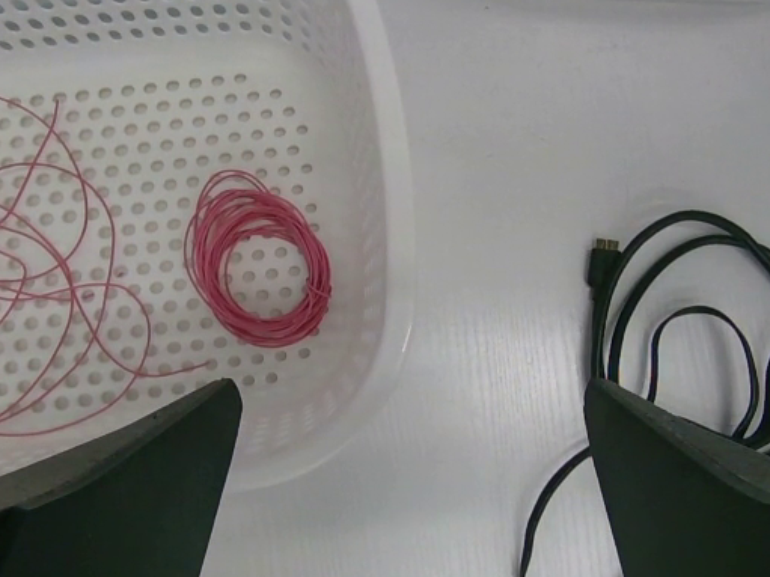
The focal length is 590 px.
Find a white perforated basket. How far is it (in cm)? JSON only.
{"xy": [193, 67], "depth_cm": 31.2}
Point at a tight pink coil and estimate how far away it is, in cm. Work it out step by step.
Location: (229, 217)
Edges: (205, 188), (308, 335)
Size in the image = sqrt((308 - 205)^2 + (335 - 188)^2) = 179 px
True size: about 9.5 cm
Depth = focal length * true size / size in the image = 590 * 9.5 / 179 = 31.3 cm
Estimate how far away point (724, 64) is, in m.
0.33
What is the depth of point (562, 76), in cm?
32.2
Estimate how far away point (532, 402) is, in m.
0.31
